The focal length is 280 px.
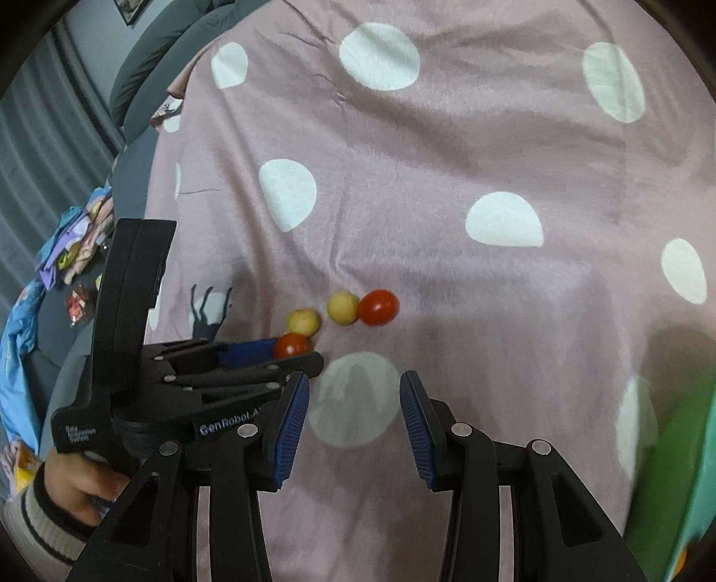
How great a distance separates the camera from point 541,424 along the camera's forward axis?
115 millimetres

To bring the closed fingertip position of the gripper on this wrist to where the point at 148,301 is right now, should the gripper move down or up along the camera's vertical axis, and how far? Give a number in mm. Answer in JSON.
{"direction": "up", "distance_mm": 39}

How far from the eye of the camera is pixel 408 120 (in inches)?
7.31

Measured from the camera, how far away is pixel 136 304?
0.282ft

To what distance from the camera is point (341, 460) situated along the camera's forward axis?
0.507 ft

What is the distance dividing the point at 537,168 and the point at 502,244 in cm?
7.7

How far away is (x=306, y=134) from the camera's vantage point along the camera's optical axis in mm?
224

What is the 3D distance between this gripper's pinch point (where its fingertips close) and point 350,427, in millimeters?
58

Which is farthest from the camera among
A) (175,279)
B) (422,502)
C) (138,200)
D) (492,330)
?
(138,200)

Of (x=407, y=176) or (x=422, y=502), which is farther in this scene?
(x=407, y=176)

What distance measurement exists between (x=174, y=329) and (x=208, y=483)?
0.264 m

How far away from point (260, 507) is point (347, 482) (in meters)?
0.067

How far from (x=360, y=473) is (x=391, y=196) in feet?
0.699

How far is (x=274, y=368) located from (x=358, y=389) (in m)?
0.060

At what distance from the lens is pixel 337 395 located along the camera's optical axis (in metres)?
0.187

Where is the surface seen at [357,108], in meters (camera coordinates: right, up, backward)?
(0.001, 0.174, -0.196)

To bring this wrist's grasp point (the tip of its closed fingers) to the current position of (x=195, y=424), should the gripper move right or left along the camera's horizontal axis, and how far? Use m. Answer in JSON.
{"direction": "left", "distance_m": 0.068}

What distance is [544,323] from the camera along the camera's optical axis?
143mm

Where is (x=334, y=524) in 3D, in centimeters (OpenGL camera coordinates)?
(-1.3, -12.8, -12.6)

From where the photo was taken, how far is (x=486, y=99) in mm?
148

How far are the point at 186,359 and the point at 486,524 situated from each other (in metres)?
0.189

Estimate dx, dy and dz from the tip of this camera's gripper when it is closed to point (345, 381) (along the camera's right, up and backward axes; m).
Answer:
(-0.009, -0.017, -0.064)

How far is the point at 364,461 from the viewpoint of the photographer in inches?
5.90

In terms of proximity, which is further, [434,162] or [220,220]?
[220,220]

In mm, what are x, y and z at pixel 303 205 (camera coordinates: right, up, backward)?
(-47, 90, -230)

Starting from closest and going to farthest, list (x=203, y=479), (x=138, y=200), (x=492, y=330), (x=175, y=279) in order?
(x=203, y=479) < (x=492, y=330) < (x=175, y=279) < (x=138, y=200)

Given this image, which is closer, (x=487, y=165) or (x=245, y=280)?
(x=487, y=165)
